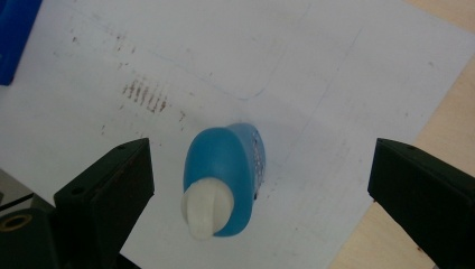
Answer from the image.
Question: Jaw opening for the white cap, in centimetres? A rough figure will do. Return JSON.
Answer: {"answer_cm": 3}

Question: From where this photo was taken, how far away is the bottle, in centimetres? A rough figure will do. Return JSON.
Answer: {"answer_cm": 17}

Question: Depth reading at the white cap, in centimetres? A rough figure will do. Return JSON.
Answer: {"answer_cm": 15}

